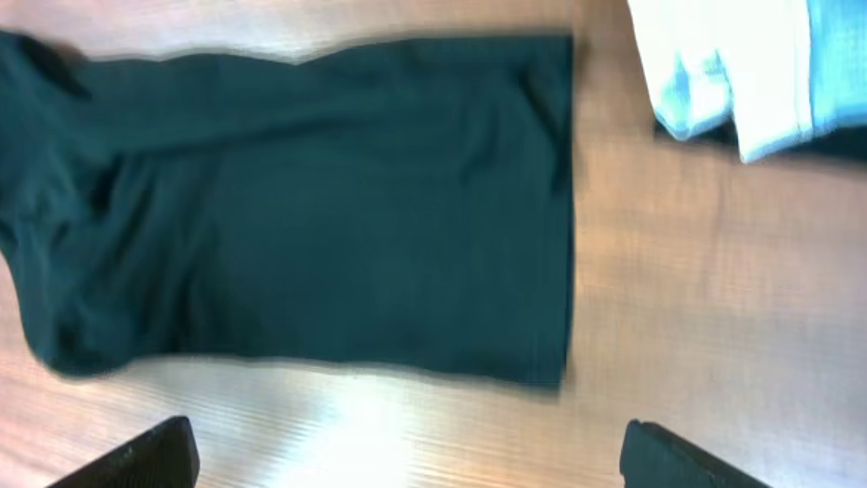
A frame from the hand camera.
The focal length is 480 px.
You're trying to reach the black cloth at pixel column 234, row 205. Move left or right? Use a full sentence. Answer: Compared with the jaws, the black cloth at pixel column 234, row 205 is off to the left.
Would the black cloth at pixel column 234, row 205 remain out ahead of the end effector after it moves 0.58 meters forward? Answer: no
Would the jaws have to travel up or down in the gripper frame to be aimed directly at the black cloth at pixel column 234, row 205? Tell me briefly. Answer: Shift down.
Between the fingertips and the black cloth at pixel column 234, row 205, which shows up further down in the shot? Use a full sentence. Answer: The fingertips are further down in the shot.
